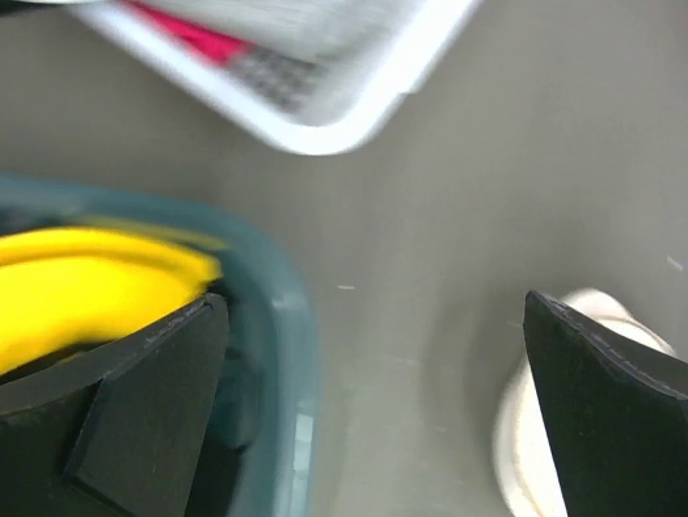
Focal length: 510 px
Operator: Pixel (x=683, y=288) is how far from the camera?
Robot: approx. 40.4 cm
Operator: What distance separates pixel (x=105, y=67) from the camera?
Robot: approx. 33.1 cm
Operator: How far is it from pixel (x=54, y=243) over to pixel (x=683, y=288)?
Robot: approx. 44.9 cm
Operator: Of pixel (x=275, y=169) and pixel (x=524, y=487), which lies nearer to the camera?
Robot: pixel (x=524, y=487)
Operator: Figure out the depth difference between pixel (x=425, y=135) and the closer pixel (x=54, y=243)
Robot: approx. 10.2 cm
Operator: Find the distance between pixel (x=679, y=171) and the camera.
Robot: approx. 41.0 cm
Operator: Report the point-to-point distance between pixel (x=105, y=67) and pixel (x=679, y=171).
Robot: approx. 44.5 cm
